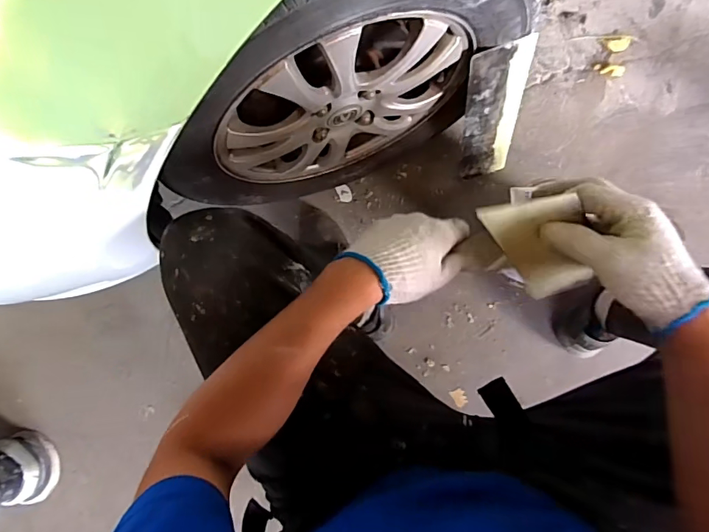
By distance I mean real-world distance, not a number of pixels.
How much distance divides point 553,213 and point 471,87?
0.345m

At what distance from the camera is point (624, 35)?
0.900m

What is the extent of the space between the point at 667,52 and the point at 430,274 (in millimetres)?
782

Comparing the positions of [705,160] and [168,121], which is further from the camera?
[705,160]

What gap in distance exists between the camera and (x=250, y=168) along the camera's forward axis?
71.9cm

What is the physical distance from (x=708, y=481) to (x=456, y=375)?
507mm

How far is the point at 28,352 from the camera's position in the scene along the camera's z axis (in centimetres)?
90.3

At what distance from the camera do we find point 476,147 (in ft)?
2.673

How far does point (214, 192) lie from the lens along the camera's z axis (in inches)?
27.67

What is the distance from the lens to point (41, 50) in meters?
0.265

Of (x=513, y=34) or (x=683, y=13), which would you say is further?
(x=683, y=13)

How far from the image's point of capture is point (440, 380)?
0.864m

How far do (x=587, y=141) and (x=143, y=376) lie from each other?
0.966 metres

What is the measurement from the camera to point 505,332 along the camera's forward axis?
86.4cm

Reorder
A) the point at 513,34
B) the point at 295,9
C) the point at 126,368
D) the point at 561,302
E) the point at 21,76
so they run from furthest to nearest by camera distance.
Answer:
1. the point at 126,368
2. the point at 561,302
3. the point at 513,34
4. the point at 295,9
5. the point at 21,76

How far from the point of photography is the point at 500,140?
2.694 ft

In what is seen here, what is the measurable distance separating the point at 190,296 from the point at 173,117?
0.163 metres

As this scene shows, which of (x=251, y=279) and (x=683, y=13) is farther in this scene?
(x=683, y=13)

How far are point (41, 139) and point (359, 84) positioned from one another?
1.278 ft

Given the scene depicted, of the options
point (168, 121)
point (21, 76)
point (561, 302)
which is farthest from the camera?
point (561, 302)

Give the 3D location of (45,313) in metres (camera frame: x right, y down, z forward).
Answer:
(-0.630, 0.098, 0.899)

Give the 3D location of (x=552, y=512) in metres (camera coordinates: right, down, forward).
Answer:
(0.158, 0.200, 0.388)

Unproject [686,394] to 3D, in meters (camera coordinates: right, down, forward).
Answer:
(0.249, 0.098, 0.372)
